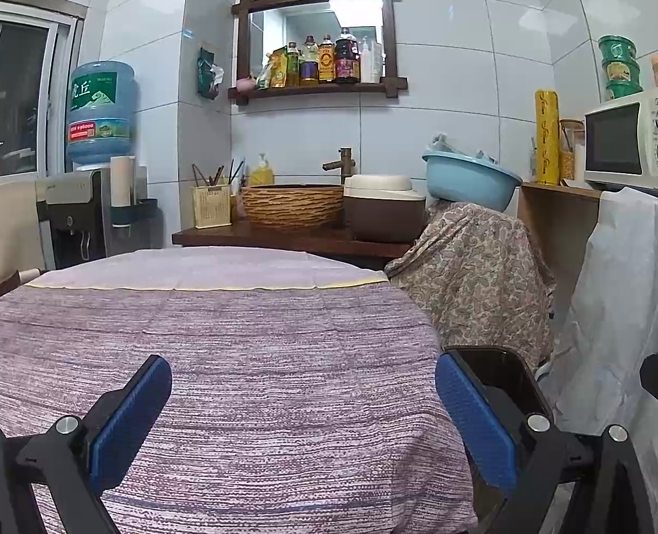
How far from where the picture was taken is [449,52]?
110.2cm

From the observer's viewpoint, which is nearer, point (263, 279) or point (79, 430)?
point (79, 430)

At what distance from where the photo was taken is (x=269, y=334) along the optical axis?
40.4 cm

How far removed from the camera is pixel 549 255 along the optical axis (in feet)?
3.97

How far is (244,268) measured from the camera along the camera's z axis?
25.74 inches

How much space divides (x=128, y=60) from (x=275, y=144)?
766 mm

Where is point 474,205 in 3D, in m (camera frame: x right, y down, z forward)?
(0.416, -0.172, 0.862)

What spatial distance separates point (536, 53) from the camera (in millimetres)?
1003

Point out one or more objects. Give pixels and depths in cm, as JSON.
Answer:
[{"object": "purple tablecloth", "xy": [206, 373], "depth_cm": 31.2}]

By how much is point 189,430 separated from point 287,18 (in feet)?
5.27

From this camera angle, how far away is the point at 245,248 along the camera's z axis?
0.80 metres

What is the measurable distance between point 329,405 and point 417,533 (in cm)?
17.4

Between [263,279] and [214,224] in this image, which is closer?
[263,279]

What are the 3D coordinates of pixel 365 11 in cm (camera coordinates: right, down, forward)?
(18.6, -111.8, 111.8)

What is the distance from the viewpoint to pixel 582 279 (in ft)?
2.09

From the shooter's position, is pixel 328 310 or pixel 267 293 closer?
pixel 328 310

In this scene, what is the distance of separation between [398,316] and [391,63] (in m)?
1.14

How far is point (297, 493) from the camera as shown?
7.22 inches
